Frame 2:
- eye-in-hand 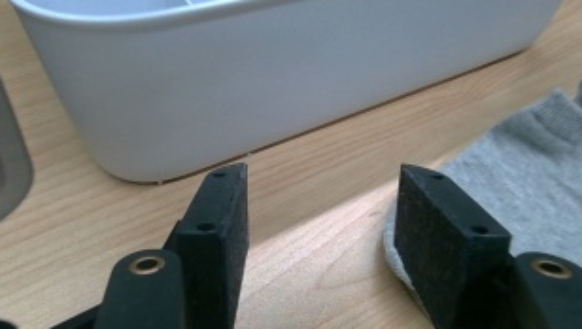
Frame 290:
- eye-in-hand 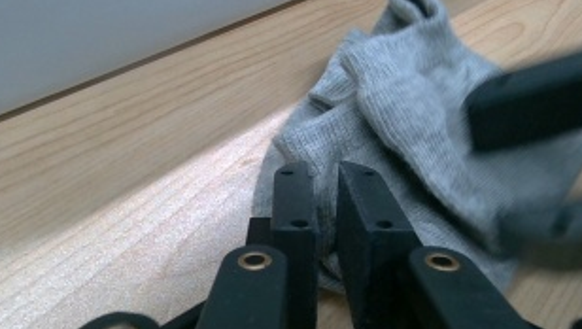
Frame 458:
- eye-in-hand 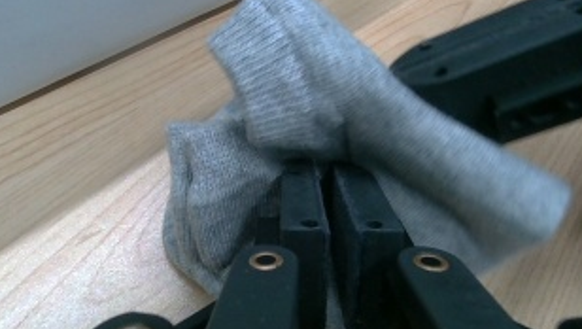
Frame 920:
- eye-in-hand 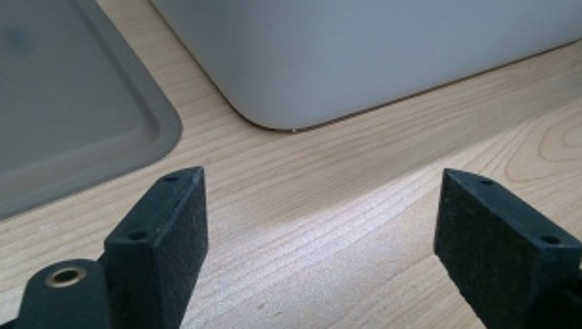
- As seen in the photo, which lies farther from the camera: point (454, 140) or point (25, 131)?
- I'd go with point (454, 140).
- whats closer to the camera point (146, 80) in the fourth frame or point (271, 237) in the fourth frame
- I'd say point (271, 237) in the fourth frame.
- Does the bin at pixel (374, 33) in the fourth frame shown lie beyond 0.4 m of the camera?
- no
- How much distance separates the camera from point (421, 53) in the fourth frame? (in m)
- Approximately 0.208 m.
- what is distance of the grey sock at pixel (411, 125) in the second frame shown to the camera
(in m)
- 0.099 m, roughly.
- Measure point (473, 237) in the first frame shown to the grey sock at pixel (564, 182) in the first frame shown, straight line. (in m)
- Best guess: 0.160 m.
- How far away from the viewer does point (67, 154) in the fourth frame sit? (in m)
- Somewhere near 0.176 m.
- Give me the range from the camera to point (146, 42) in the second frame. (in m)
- Close to 0.138 m.
